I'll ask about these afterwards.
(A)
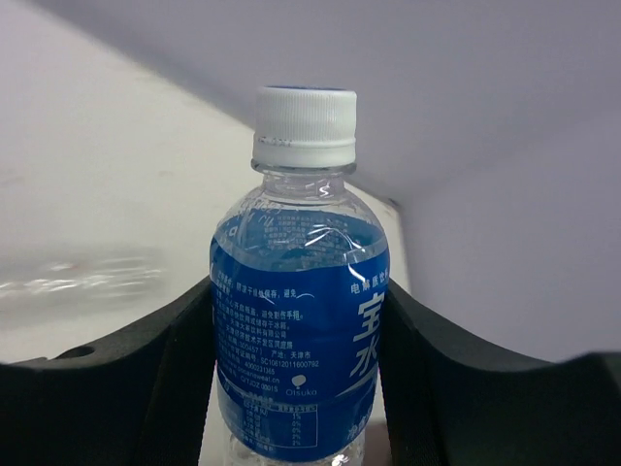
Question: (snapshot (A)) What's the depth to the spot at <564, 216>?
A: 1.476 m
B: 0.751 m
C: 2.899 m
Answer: B

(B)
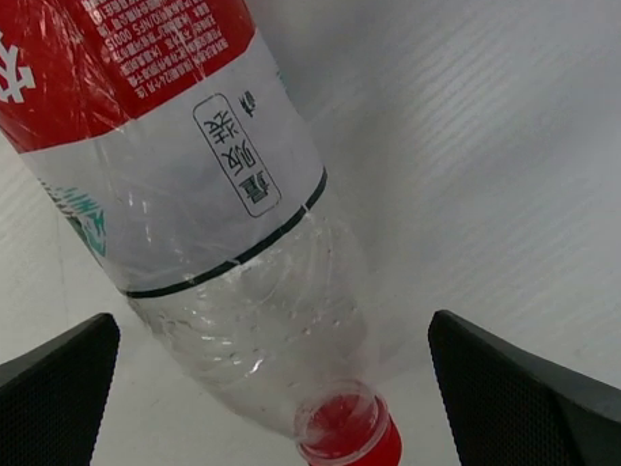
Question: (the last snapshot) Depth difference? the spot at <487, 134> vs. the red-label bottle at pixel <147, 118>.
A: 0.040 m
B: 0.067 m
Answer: B

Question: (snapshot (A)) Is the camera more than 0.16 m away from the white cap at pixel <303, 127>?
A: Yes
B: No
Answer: B

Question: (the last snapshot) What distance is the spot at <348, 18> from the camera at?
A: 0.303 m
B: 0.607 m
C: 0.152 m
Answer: C

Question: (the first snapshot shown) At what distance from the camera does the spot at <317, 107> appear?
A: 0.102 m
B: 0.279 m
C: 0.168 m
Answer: A

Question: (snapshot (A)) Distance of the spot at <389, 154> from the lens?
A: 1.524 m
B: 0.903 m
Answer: B

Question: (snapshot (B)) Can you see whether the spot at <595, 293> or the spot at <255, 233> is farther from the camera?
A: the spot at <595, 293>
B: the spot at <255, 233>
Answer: A

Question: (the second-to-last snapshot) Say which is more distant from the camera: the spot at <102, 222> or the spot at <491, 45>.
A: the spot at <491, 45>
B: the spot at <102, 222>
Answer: A

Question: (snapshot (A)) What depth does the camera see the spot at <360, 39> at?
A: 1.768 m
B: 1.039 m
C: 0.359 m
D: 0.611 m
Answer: D

